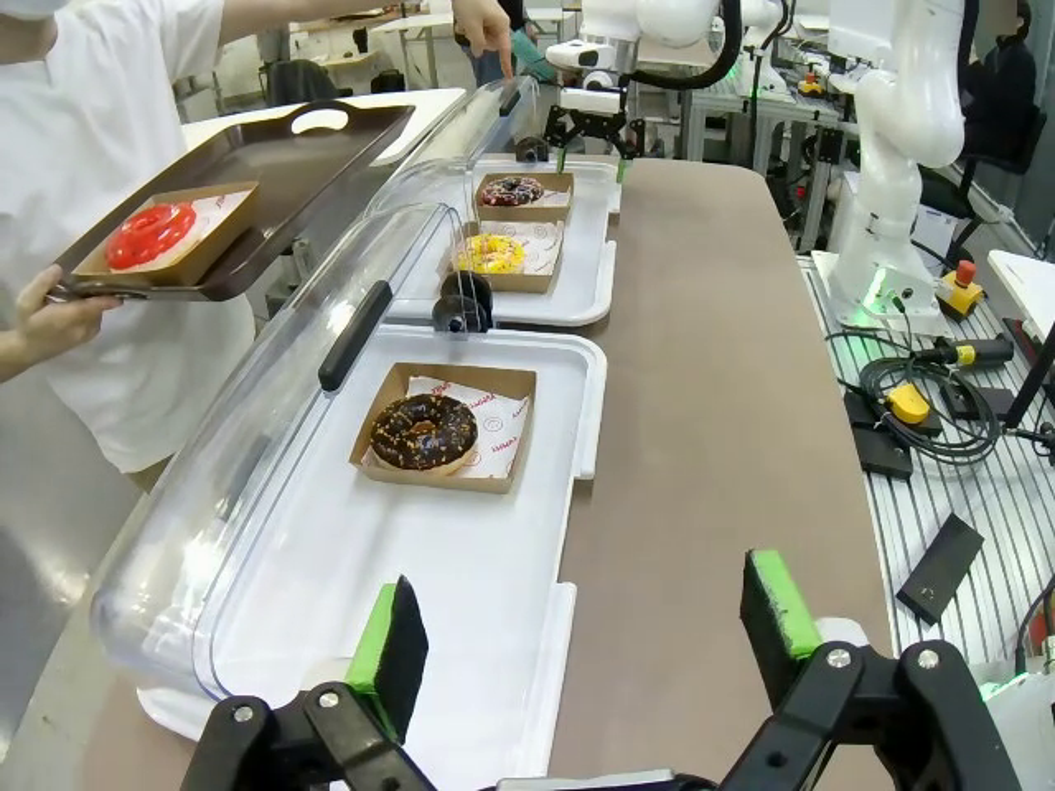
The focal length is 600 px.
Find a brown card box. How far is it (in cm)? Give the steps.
Location: (506, 383)
Opposite edges: (367, 418), (529, 433)
Span in pixels = √((529 - 367)² + (433 - 418)²) = 163 px
Real span ≈ 14.8 cm
Depth = focal length × real span / span in pixels = 600 × 14.8 / 163 = 54.5 cm
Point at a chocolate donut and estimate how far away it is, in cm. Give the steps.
Location: (426, 432)
Opposite edges: (373, 427), (475, 439)
Span in pixels = √((475 - 373)² + (439 - 427)²) = 103 px
Real span ≈ 9.0 cm
Depth = focal length × real span / span in pixels = 600 × 9.0 / 103 = 52.4 cm
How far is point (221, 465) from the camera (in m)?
0.30
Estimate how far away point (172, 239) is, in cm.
39.9
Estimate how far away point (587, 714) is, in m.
0.36
